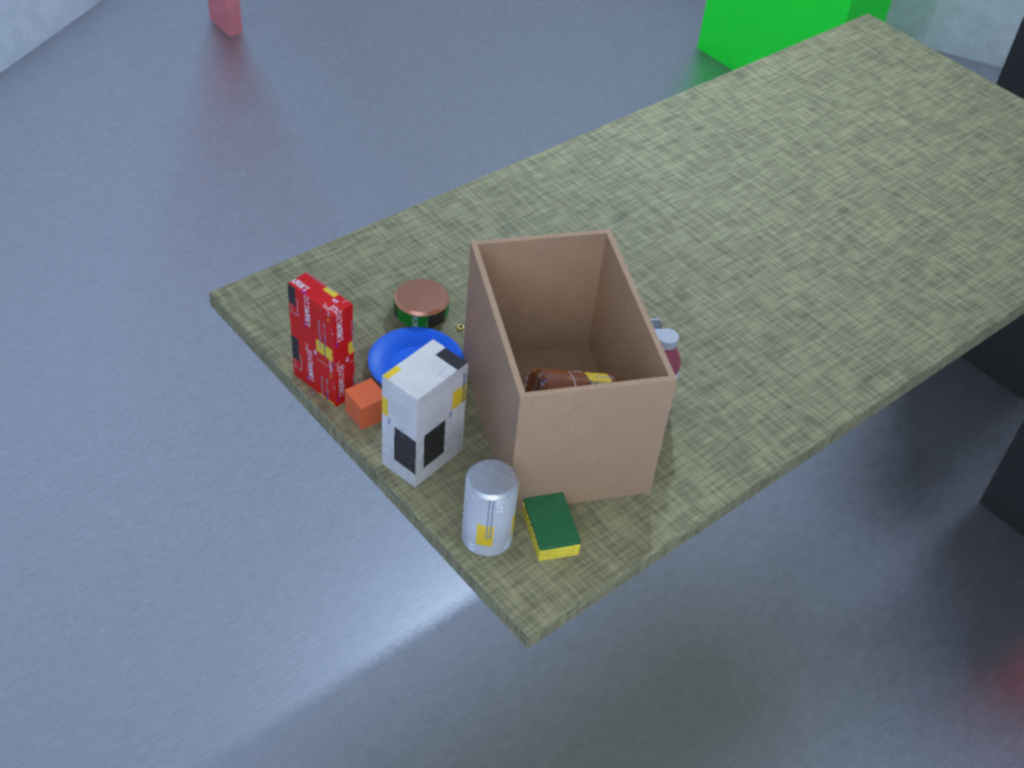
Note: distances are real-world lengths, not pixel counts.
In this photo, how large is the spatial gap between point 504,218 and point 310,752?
1103mm

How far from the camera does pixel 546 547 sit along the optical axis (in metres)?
1.569

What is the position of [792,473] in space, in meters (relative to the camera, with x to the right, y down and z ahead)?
(0.678, 0.216, 2.980)

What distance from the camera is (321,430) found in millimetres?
2965

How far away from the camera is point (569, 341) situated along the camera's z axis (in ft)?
6.101

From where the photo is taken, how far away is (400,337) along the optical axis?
1843 millimetres

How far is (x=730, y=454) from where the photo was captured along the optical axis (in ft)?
5.717

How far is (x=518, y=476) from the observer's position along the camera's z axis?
159.2 cm

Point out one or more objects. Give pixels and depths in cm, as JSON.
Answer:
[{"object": "can", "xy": [421, 303], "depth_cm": 186.5}, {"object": "sponge", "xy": [551, 526], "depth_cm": 159.3}]

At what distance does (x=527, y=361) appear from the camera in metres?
1.840

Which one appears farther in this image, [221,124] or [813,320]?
[221,124]

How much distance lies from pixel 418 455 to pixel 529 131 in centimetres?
247.4

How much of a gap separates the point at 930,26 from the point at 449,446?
3.454 m

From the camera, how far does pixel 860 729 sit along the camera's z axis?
98.65 inches

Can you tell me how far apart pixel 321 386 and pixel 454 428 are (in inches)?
8.70

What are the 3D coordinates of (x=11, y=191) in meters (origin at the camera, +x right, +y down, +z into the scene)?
(-1.427, -0.549, 3.514)

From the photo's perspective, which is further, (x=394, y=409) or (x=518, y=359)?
(x=518, y=359)

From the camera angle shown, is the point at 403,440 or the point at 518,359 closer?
the point at 403,440
